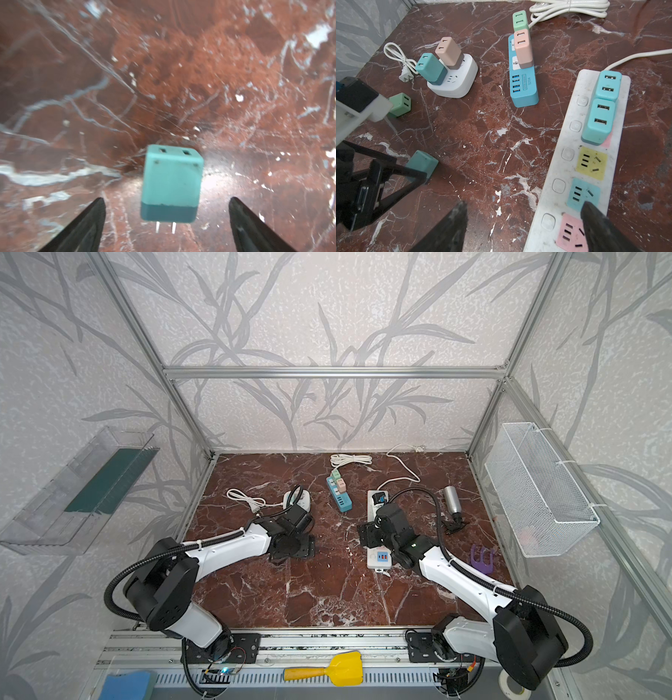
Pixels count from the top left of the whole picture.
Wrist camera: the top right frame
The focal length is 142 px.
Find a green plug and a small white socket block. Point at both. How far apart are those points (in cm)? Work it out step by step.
Green plug: pixel (399, 104), depth ≈ 32.2 cm
Small white socket block: pixel (457, 85), depth ≈ 29.8 cm
Gap in the image plane ≈ 14.5 cm
Depth gap = 32.2 - 29.8 = 2.4 cm
Total distance = √(gap in the image plane² + depth gap²) = √(14.5² + 2.4²) = 14.7 cm
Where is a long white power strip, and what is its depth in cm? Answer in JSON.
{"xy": [560, 170], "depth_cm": 19.5}
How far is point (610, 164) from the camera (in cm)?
18.5
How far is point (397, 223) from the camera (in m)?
0.247
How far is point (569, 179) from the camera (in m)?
0.188
